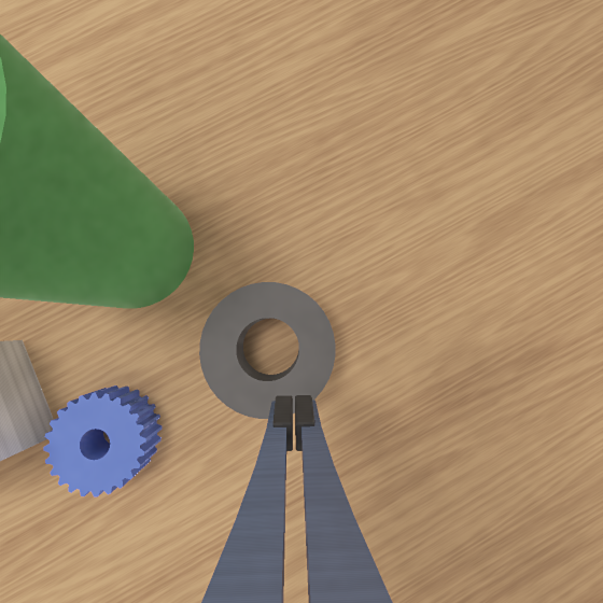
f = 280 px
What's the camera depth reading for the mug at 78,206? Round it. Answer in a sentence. The photo places the mug at 78,206 at a depth of 8 centimetres.
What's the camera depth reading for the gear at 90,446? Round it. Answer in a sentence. The photo places the gear at 90,446 at a depth of 15 centimetres.
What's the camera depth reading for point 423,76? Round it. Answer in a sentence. The photo places point 423,76 at a depth of 18 centimetres.
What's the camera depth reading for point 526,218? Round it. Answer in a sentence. The photo places point 526,218 at a depth of 17 centimetres.
